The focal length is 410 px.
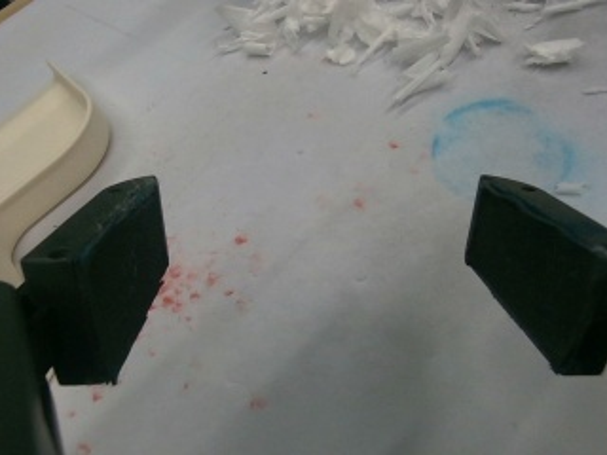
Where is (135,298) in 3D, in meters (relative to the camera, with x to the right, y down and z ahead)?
(-0.036, 0.015, 0.087)

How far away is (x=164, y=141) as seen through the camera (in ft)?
0.64

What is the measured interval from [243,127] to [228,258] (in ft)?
0.22

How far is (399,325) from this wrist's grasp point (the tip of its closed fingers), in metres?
0.04

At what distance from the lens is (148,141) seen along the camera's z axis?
0.20m

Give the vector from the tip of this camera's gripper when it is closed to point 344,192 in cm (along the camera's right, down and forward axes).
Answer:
(1.2, -0.8, 4.6)

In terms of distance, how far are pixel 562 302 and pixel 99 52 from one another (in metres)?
0.29

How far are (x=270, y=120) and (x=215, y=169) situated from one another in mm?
34

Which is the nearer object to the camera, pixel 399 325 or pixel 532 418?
pixel 532 418

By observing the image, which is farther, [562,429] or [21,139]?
[21,139]

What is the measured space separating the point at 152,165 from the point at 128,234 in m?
0.11

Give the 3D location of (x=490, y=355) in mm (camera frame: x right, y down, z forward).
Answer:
(51, 35, 113)

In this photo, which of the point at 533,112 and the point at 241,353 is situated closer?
the point at 241,353

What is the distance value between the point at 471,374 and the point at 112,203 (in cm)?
10.0

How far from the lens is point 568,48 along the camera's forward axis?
16.1cm

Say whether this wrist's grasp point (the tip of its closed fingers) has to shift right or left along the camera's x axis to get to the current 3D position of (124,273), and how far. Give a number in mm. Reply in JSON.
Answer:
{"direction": "left", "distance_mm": 39}

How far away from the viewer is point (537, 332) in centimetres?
8.2

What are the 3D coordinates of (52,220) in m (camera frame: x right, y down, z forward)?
(-0.115, -0.003, 0.185)

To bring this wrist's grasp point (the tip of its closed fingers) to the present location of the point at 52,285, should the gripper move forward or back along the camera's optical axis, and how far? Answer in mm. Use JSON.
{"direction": "back", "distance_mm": 40}

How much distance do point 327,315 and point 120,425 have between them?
0.07 metres

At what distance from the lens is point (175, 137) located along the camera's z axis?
19.5 centimetres

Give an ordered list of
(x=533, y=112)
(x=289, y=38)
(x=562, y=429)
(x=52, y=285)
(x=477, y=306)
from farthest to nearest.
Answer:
(x=289, y=38) > (x=533, y=112) > (x=477, y=306) > (x=562, y=429) > (x=52, y=285)

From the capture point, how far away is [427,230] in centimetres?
13.7

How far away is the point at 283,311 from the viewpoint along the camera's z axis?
13.4 centimetres

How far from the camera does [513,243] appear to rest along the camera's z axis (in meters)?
0.09

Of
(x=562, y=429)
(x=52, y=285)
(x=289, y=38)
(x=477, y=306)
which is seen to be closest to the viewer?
(x=52, y=285)

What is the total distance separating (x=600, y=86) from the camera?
0.15 meters
